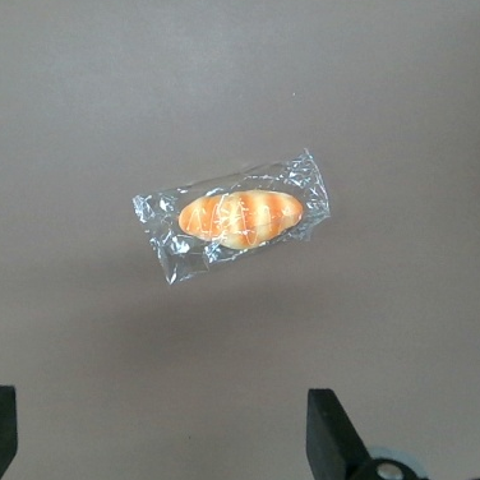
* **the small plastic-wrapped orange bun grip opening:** 2.3 inches
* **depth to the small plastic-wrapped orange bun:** 20.3 inches
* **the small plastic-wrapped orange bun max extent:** 5.1 inches
